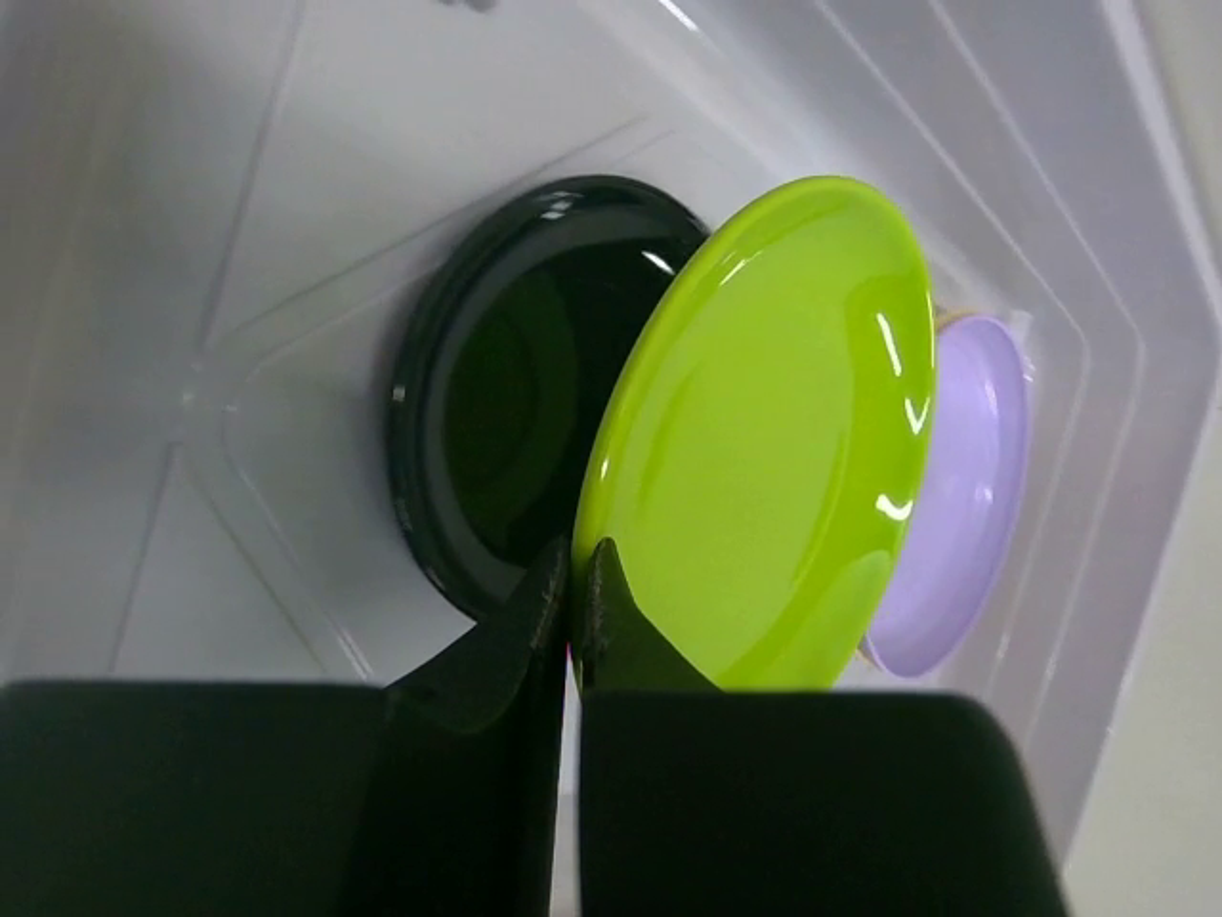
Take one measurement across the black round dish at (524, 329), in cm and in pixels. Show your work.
Physical size ≈ 12.4 cm
Edge pixels: (423, 568), (604, 177)
Size in the image = √((604 - 423)² + (568 - 177)²) = 431 px
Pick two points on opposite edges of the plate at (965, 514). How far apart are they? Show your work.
Physical size ≈ 19.9 cm
Edge pixels: (917, 676), (1002, 325)
Size in the image = √((1002 - 917)² + (676 - 325)²) = 361 px
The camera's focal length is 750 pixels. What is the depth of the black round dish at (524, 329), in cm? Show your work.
Depth = focal length × physical size / size in the image = 750 × 12.4 / 431 = 21.6 cm
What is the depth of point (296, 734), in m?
0.033
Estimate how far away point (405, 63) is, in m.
0.189
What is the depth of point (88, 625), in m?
0.169
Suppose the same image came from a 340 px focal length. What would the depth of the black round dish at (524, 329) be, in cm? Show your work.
Depth = focal length × physical size / size in the image = 340 × 12.4 / 431 = 9.8 cm
